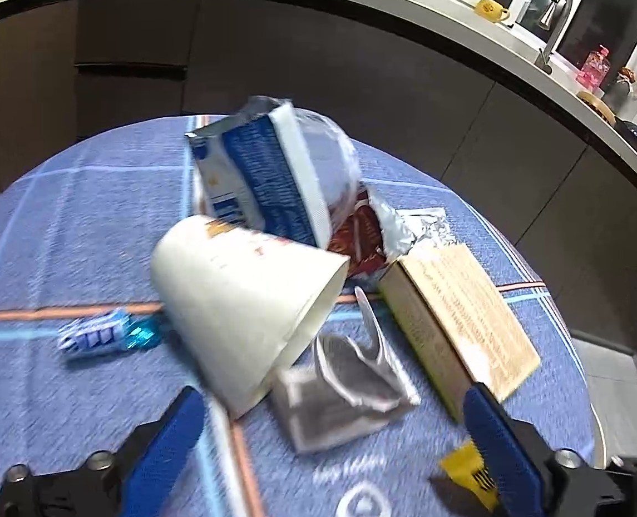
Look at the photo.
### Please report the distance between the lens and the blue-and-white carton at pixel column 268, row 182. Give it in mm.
approximately 166 mm

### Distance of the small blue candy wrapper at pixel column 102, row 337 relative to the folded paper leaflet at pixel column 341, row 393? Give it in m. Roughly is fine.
approximately 0.12 m

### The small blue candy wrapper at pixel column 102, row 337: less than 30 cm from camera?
yep

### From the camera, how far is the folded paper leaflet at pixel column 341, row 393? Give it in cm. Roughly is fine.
approximately 13 cm

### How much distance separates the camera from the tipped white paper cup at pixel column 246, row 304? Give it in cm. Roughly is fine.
approximately 14 cm

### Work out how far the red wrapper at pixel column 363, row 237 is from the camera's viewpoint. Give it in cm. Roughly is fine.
approximately 22 cm

